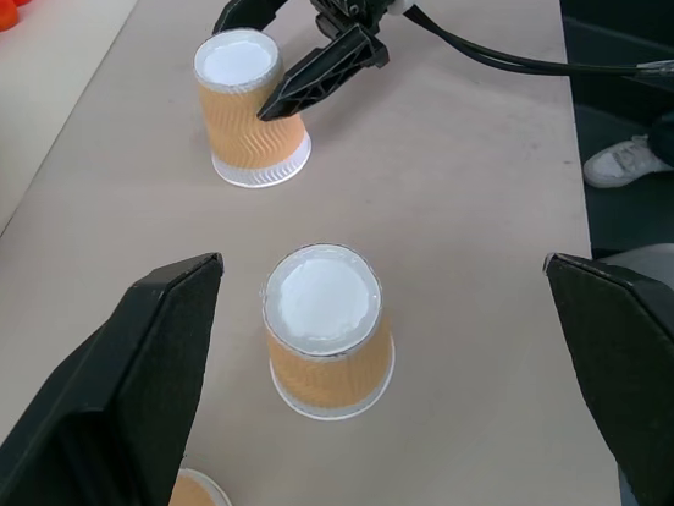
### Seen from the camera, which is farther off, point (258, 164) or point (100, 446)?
Point (258, 164).

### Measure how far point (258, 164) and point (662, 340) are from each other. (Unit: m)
0.288 meters.

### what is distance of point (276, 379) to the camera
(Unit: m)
0.269 meters.

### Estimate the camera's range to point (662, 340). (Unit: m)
0.066 meters.

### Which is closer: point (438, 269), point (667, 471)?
Point (667, 471).

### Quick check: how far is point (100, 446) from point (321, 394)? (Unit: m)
0.175 meters.

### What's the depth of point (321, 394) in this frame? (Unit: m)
0.230 meters.

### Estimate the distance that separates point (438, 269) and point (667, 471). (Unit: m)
0.231 meters.

